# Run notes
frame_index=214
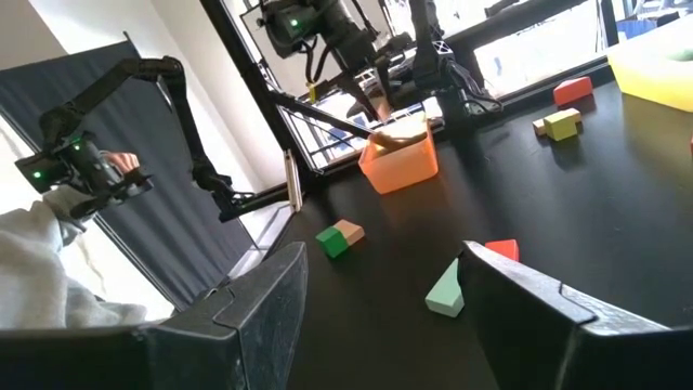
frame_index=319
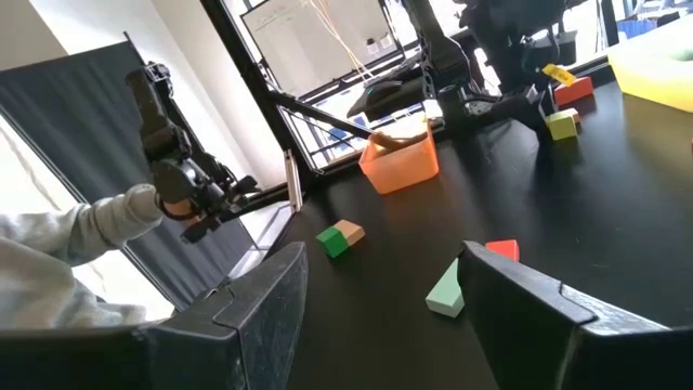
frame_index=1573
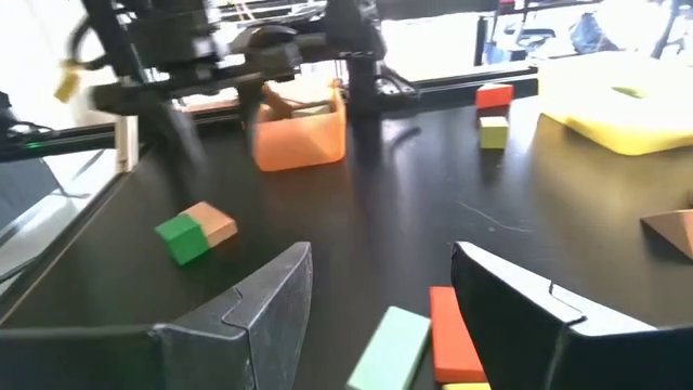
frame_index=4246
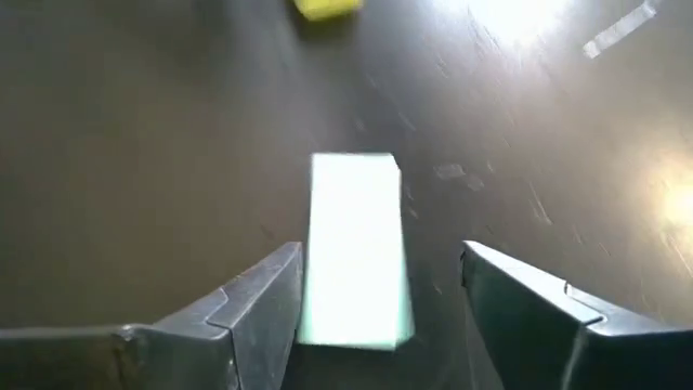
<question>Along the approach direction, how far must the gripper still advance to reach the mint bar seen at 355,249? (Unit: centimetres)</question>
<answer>About 1.1 centimetres, forward only.</answer>
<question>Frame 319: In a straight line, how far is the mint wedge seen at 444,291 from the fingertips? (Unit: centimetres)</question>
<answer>24.1 centimetres from the fingertips.</answer>
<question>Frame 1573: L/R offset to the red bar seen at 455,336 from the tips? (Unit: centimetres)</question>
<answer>5.1 centimetres right or so.</answer>
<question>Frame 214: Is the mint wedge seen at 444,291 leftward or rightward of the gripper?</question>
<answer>Looks like right.</answer>
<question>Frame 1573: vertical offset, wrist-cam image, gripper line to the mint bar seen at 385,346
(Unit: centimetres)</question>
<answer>About 10.4 centimetres down.</answer>
